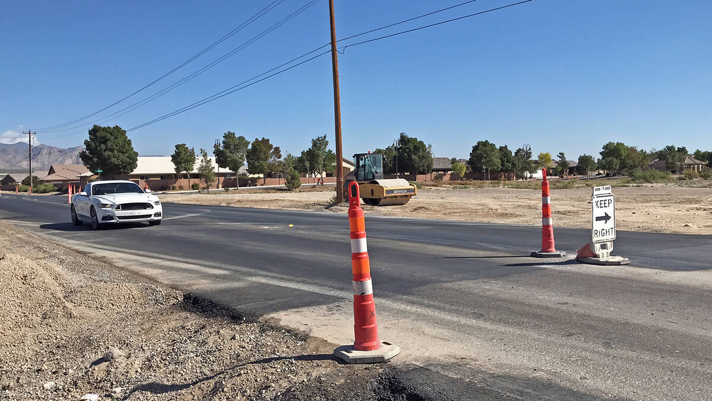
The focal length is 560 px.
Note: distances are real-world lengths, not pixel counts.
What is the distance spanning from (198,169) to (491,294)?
73184 mm

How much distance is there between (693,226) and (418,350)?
14201mm

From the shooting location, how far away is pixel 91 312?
626 cm

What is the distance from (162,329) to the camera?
5586 mm

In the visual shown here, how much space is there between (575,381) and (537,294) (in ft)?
9.14

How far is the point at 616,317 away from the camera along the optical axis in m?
5.54

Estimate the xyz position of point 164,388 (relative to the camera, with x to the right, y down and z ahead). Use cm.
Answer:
(-139, 136, 408)

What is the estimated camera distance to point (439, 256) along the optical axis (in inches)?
395

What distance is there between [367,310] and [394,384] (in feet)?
2.62

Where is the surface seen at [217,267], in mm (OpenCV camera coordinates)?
(-2312, 1109, 9398)

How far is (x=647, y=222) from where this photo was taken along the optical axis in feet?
57.3

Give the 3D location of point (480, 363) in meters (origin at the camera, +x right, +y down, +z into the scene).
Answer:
(0.95, 1.24, 4.31)

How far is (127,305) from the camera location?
6.59 m

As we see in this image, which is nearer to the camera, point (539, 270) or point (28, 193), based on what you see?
point (539, 270)

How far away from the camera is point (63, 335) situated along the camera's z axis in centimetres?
559

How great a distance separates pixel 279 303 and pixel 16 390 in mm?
2796

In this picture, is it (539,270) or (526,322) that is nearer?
(526,322)

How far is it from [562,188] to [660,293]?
55206 mm

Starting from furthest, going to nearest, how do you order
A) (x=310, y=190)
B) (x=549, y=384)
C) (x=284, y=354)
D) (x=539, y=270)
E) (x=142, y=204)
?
1. (x=310, y=190)
2. (x=142, y=204)
3. (x=539, y=270)
4. (x=284, y=354)
5. (x=549, y=384)

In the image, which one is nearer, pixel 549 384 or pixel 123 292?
pixel 549 384

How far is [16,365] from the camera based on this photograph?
15.8ft

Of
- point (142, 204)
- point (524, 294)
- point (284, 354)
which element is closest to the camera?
point (284, 354)

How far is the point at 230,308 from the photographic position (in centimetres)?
634
